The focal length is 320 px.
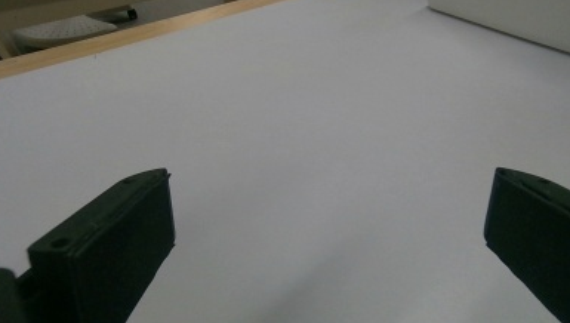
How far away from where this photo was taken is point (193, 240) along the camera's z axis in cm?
17.8

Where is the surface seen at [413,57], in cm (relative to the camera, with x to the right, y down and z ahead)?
(13.2, -10.7, 32.3)

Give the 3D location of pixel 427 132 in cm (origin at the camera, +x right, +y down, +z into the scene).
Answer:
(10.7, -2.2, 23.9)

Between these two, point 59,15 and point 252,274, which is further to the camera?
point 59,15

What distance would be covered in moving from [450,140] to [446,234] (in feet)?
0.284

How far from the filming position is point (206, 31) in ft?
1.223

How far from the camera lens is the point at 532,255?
0.245 feet

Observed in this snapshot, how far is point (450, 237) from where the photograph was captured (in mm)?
175

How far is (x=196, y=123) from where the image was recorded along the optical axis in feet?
0.825

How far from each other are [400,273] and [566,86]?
0.855ft

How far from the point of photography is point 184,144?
0.235 metres

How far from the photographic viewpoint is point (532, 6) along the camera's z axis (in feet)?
1.063

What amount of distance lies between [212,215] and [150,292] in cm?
5.1

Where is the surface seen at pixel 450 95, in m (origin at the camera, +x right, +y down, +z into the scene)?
(0.144, -0.057, 0.273)

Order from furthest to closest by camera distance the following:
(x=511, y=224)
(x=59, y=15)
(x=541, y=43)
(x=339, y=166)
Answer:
(x=59, y=15), (x=541, y=43), (x=339, y=166), (x=511, y=224)

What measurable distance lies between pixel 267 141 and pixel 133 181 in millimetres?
155

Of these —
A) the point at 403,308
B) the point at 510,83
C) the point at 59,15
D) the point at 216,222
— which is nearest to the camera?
the point at 403,308

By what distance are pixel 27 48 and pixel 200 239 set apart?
72.17 inches

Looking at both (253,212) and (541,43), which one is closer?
(253,212)

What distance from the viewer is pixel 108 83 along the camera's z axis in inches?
11.62

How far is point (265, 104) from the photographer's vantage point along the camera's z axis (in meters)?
0.268

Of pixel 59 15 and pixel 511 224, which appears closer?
pixel 511 224

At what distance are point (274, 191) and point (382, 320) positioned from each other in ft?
0.306
